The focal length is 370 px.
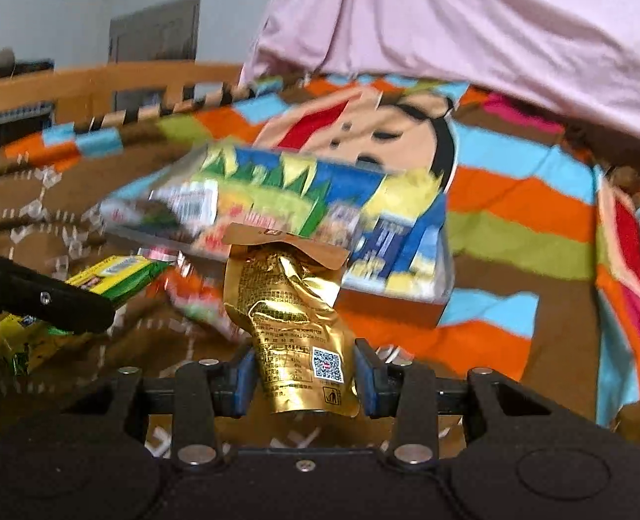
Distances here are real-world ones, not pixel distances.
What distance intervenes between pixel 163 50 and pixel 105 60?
27.08 inches

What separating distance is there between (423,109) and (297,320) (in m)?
0.53

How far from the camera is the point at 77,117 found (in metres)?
0.55

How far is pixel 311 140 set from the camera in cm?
55.0

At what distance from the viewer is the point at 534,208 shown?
1.414ft

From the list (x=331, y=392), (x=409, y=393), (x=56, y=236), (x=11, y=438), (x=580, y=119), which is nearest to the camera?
(x=11, y=438)

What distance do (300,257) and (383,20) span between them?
33.27 inches

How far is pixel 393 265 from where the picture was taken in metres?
0.37

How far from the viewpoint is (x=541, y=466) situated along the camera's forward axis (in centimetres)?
4.6

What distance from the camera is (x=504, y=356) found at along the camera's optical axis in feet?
0.83

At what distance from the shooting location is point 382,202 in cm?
48.1

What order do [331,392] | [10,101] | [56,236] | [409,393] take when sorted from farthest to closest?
[10,101] → [56,236] → [331,392] → [409,393]

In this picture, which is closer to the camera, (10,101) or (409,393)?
(409,393)

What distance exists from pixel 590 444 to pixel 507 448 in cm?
1.8

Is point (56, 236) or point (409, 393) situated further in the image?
point (56, 236)

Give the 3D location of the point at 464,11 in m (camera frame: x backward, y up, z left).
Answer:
(-0.605, 0.520, -0.309)

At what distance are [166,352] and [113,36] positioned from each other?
2.33m

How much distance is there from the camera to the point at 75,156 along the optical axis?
398mm

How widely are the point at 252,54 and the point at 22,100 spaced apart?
0.57m

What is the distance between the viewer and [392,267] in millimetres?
370

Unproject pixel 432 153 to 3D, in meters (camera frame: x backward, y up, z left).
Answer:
(-0.525, 0.160, -0.170)

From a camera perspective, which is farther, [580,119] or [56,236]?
[580,119]

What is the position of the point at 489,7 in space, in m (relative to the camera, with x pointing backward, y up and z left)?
(-0.564, 0.513, -0.351)
